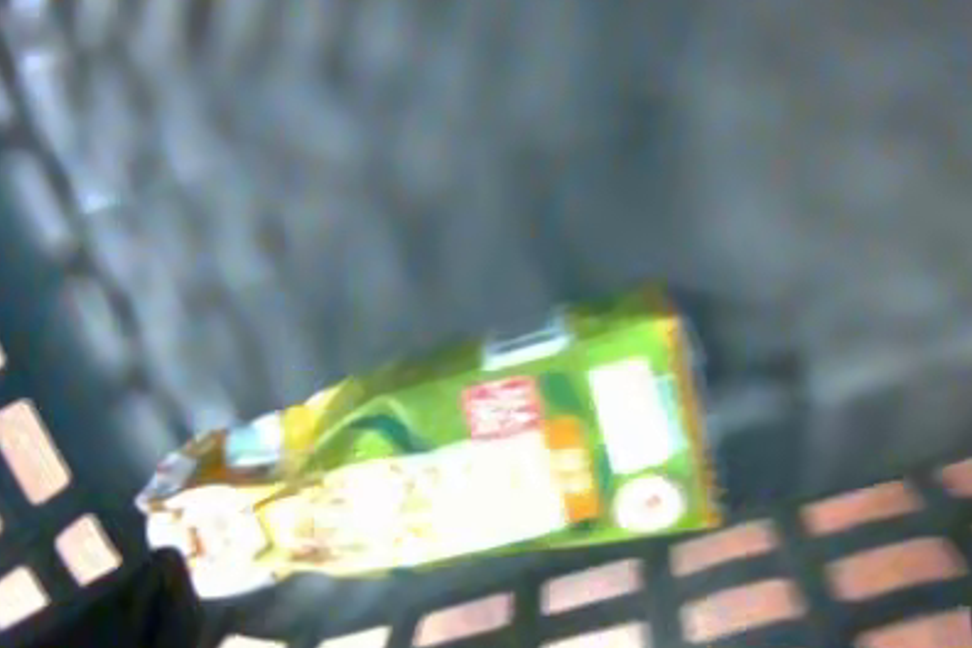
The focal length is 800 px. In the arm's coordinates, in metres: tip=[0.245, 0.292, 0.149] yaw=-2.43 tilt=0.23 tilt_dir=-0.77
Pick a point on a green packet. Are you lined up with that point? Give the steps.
Green packet: at (516, 445)
Spot straight below the gripper: (596, 380)
Offset right in the picture ≈ -0.017 m
Offset up in the picture ≈ -0.015 m
Picture right, in the arm's axes = (cos(yaw), sin(yaw)) = (cos(-2.43), sin(-2.43)) = (-0.757, -0.653)
Picture up, in the arm's axes = (-sin(yaw), cos(yaw)) = (0.653, -0.757)
Move = offset right × picture right + offset up × picture up = -0.017 × (-0.757, -0.653) + (-0.015) × (0.653, -0.757) = (0.003, 0.022) m
Goal = tip + move = (0.245, 0.292) + (0.003, 0.022) = (0.248, 0.314) m
Distance to move = √(0.003² + 0.022²) = 0.022 m
Lined up (within 0.02 m)? 0.022 ≥ 0.02, so no
